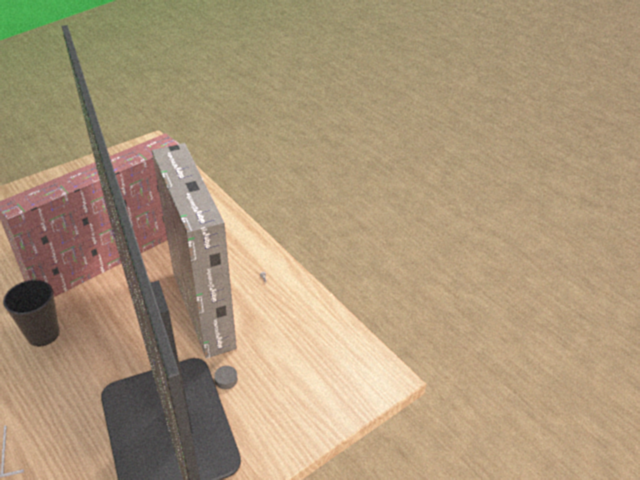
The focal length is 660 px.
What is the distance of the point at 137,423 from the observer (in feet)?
3.242

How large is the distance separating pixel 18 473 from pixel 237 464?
307 millimetres

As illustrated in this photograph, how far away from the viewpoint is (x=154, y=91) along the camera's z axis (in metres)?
3.345

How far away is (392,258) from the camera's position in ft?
8.133

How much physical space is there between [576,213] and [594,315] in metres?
0.560

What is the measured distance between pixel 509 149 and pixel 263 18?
5.944 ft

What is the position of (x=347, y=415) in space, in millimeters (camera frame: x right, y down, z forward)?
(42, 269, 1018)

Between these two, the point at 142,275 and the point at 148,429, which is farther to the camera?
the point at 148,429

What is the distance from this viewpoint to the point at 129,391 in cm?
103.0

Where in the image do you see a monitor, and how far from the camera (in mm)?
(138, 392), 1029 mm

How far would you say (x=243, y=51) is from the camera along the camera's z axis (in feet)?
12.103

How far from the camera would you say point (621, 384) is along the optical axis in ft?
6.818

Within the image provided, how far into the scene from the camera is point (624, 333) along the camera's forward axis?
7.327 feet

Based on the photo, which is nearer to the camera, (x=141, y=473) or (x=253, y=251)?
(x=141, y=473)

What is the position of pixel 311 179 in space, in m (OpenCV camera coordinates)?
(-0.036, -0.258, 2.830)

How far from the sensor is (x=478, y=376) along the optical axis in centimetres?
208.9

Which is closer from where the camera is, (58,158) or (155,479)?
(155,479)

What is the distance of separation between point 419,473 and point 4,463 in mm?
1199

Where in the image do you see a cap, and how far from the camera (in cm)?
[226,377], 104.7 cm
